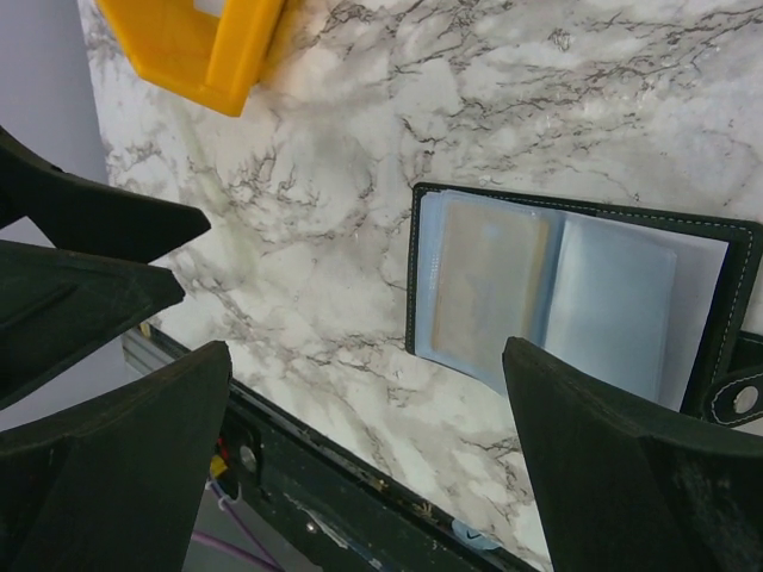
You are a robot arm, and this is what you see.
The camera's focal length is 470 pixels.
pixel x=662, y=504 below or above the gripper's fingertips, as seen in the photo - below
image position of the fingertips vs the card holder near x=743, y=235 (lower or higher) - lower
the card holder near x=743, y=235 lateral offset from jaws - 13 cm right
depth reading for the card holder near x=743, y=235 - 16 cm
